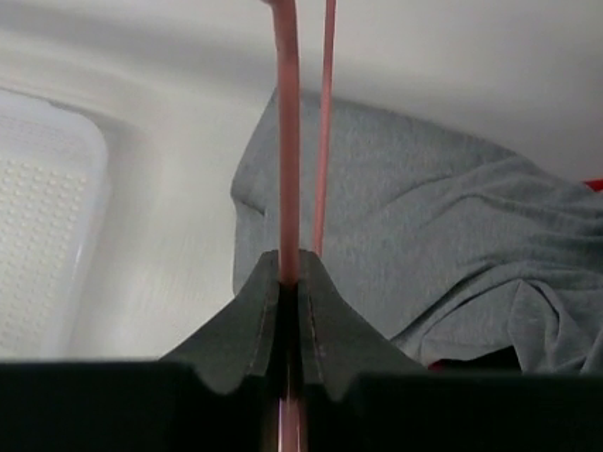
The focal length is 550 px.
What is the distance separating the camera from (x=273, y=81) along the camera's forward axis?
52.8 centimetres

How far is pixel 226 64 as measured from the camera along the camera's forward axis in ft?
1.753

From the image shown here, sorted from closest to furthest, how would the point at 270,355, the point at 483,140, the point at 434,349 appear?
the point at 270,355
the point at 434,349
the point at 483,140

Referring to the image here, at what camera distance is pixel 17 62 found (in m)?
0.556

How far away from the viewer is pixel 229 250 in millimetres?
521

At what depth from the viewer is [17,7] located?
1.840 feet

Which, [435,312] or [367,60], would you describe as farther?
[367,60]

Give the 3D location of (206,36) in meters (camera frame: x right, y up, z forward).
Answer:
(-0.094, 0.189, 0.539)

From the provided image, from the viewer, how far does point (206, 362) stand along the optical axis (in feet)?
0.255

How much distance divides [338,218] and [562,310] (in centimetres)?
21.1

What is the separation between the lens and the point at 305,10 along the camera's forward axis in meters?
0.530

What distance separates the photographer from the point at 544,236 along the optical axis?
41.3 cm

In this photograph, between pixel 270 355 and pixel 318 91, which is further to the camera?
pixel 318 91

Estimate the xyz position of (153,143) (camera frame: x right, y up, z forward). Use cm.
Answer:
(-14.6, 8.1, 53.6)

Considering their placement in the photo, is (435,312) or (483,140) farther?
(483,140)

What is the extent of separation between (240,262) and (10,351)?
0.240 m

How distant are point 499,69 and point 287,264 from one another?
1.485 feet

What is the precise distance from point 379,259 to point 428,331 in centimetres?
9.1

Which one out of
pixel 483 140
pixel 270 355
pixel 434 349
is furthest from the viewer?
pixel 483 140

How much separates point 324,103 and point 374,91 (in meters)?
0.051

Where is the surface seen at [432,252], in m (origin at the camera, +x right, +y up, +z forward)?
(0.106, -0.021, 0.450)

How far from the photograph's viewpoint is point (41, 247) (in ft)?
1.752

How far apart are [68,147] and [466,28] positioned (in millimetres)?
385
